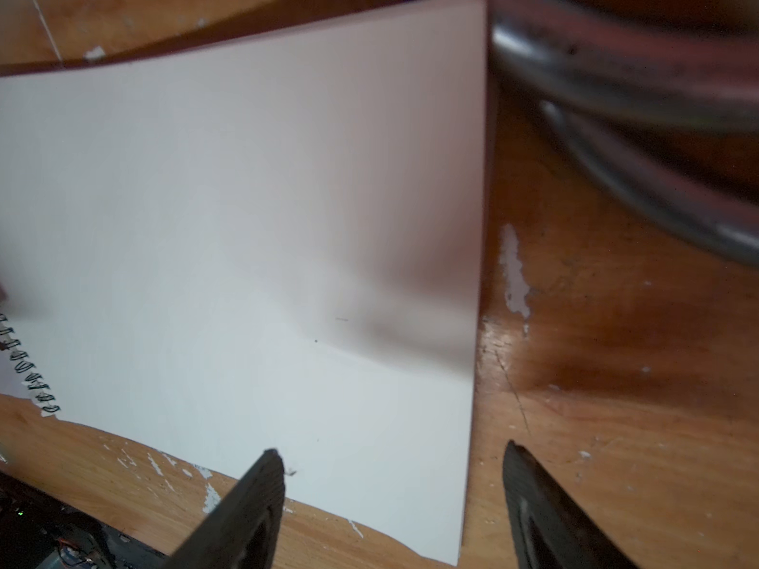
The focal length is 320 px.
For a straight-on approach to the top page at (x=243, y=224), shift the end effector 5 cm to the left and 5 cm up.
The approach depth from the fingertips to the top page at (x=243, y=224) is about 5 cm.
